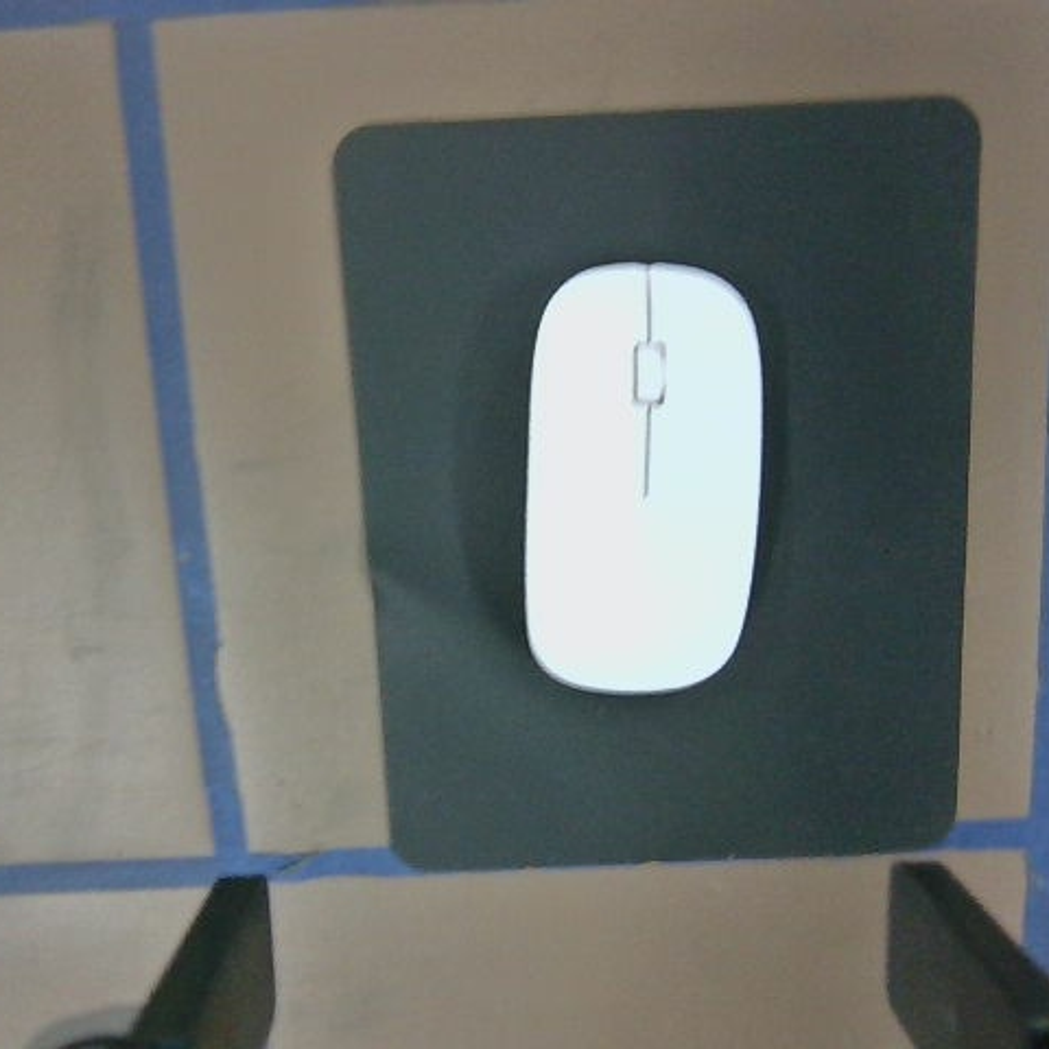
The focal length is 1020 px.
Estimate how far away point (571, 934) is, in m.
0.296
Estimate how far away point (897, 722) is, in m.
0.282
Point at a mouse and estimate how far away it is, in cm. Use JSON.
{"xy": [641, 508], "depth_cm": 25.2}
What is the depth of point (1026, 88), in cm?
25.0
